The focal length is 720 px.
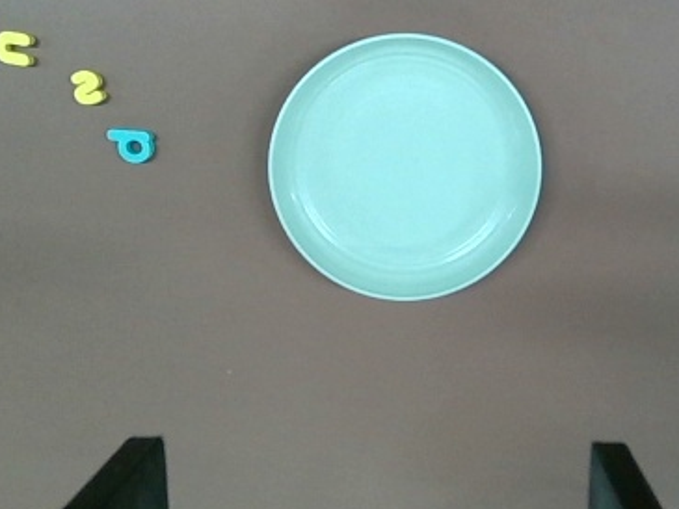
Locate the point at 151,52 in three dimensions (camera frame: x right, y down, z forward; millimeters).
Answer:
(-136, -148, 536)

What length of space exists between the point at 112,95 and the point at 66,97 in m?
0.034

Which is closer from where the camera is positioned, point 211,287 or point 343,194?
point 343,194

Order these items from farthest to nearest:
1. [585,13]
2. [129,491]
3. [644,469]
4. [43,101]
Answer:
[644,469]
[43,101]
[585,13]
[129,491]

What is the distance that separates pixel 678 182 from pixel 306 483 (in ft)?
1.293

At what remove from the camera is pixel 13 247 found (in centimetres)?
59.5

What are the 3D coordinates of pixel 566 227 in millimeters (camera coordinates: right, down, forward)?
(176, -21, 541)

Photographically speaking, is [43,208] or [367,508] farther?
[367,508]

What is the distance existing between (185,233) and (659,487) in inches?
17.65

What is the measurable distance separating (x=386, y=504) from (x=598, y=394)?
8.02 inches

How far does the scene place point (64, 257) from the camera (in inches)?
23.37

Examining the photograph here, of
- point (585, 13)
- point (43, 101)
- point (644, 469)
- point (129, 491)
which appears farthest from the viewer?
point (644, 469)

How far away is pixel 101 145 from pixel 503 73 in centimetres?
30.6

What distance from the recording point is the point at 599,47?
49.7 centimetres

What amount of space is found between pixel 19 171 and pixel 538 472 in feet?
1.576

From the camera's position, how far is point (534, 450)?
602 mm

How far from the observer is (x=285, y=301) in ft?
1.922

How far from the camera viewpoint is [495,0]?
0.496 m

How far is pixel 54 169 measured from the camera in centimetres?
57.2

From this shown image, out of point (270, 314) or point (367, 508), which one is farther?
point (367, 508)

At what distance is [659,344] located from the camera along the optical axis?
561mm

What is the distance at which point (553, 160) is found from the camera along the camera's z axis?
1.727 feet

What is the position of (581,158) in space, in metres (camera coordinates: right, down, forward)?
(0.183, -0.072, 0.523)
